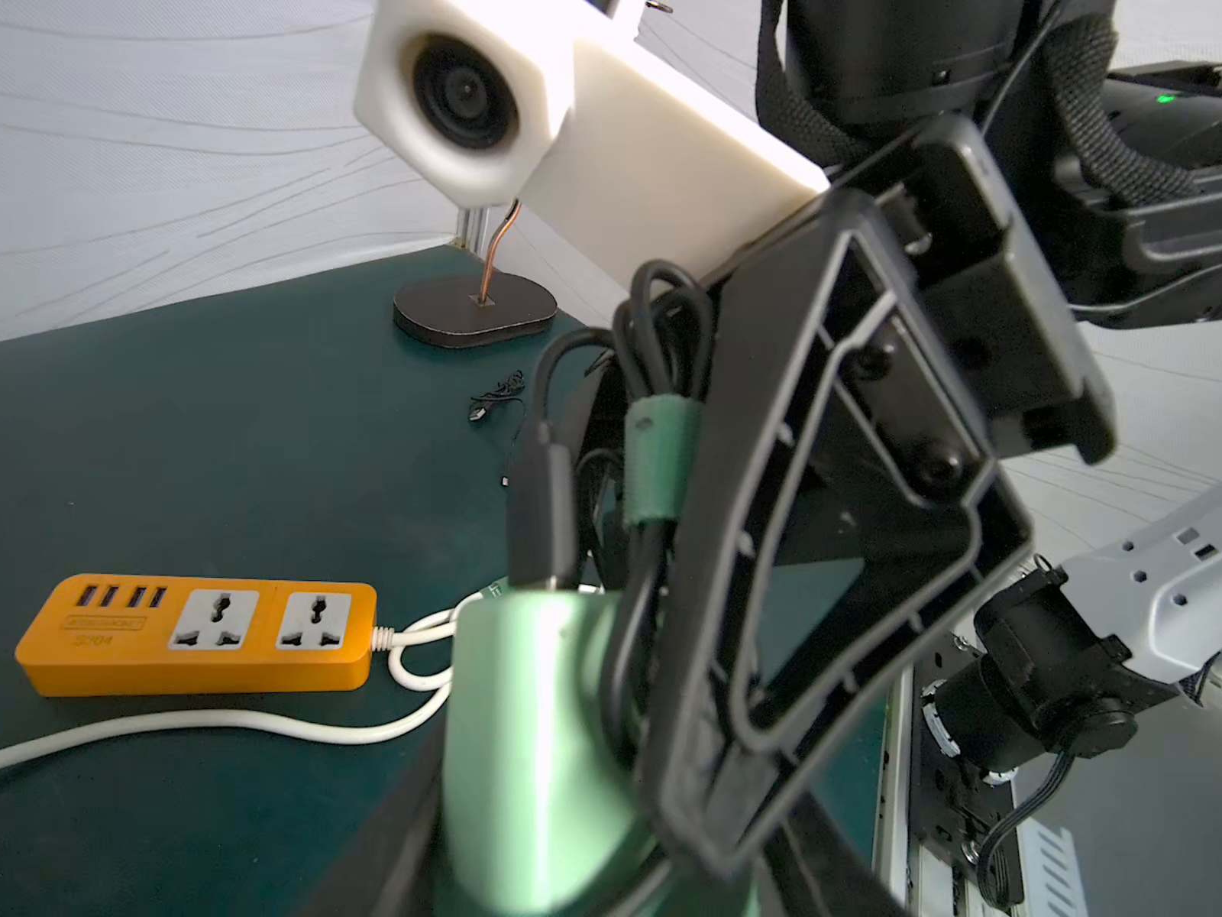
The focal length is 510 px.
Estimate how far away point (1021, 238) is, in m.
0.08
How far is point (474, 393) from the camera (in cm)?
53.2
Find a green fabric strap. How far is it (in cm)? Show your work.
Location: (660, 441)
Opposite edges: (648, 521), (666, 394)
Apparent span = √((666 − 648)² + (521 − 394)²) = 128 px
Physical span ≈ 1.9 cm
Distance = focal length × physical span / apparent span = 510 × 1.9 / 128 = 7.6 cm
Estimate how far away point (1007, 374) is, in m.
0.09
